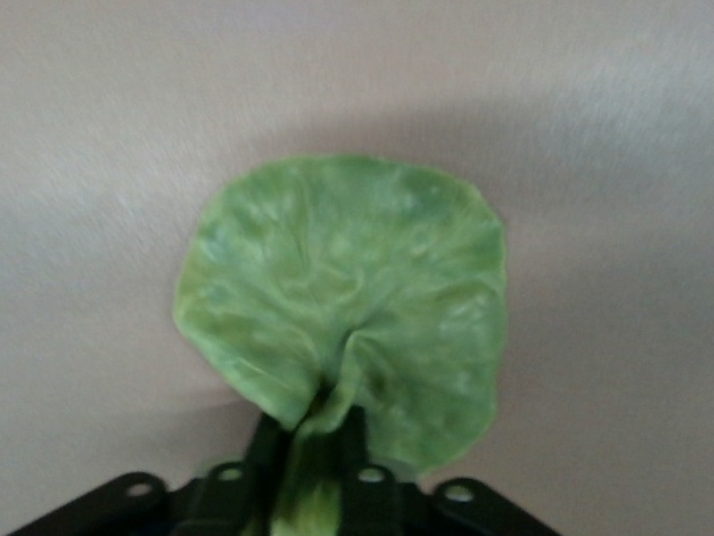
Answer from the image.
The real-world distance between the lettuce located at (348, 312) and the surface at (77, 502) is approximately 7.5 cm.
The real-world distance between the surface at (284, 133) and the surface at (263, 126) is approximately 0.6 cm.
Of the surface at (284, 133) and the surface at (77, 502), the lower depth value goes to the surface at (77, 502).
